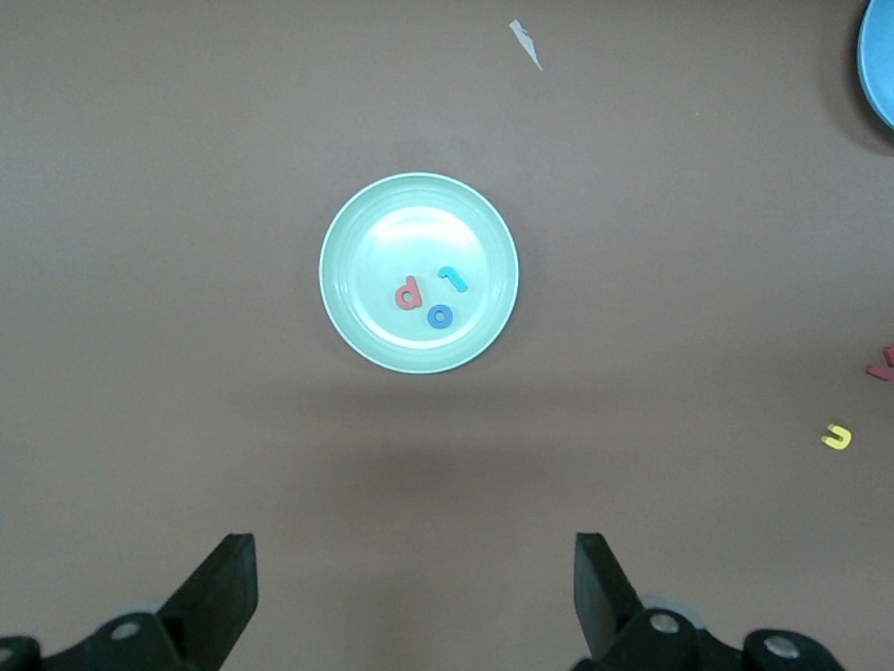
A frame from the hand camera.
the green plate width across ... 7.7 in
